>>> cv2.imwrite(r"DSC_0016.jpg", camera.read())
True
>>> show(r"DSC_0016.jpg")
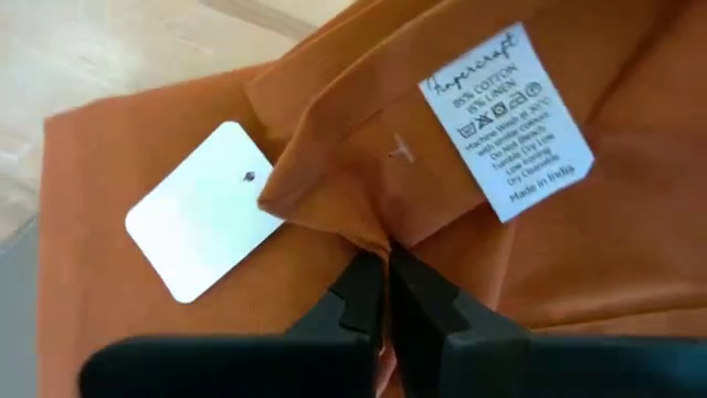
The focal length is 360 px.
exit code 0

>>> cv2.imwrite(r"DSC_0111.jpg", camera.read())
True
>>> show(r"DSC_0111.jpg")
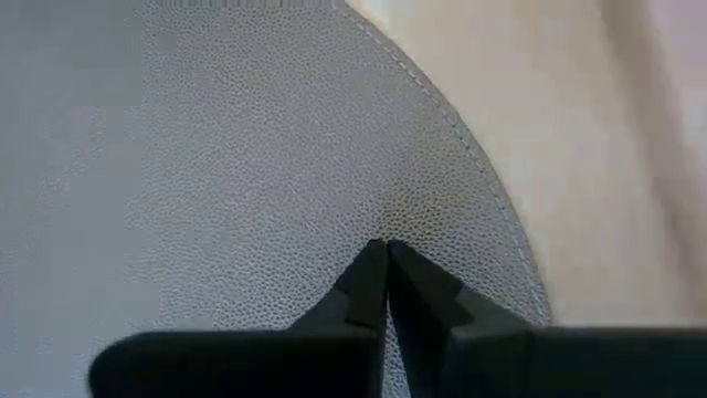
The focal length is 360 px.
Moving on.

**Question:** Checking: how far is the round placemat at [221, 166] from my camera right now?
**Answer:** 120 millimeters

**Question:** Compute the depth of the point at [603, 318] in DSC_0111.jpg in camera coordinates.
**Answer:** 100 millimeters

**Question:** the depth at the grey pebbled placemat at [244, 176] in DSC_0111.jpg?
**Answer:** 119 millimeters

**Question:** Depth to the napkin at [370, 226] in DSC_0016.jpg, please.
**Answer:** 103 millimeters

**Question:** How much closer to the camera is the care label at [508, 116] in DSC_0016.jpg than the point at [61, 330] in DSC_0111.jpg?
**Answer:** 29 millimeters

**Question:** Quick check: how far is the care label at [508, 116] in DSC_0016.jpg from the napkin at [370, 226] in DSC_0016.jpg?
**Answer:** 48 millimeters

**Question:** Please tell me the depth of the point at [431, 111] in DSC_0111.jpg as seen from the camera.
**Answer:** 111 millimeters

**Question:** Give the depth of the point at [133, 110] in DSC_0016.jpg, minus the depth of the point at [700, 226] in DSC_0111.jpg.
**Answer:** 30 millimeters

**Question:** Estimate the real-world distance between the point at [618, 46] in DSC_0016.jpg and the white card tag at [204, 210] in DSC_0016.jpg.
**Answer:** 135 millimeters

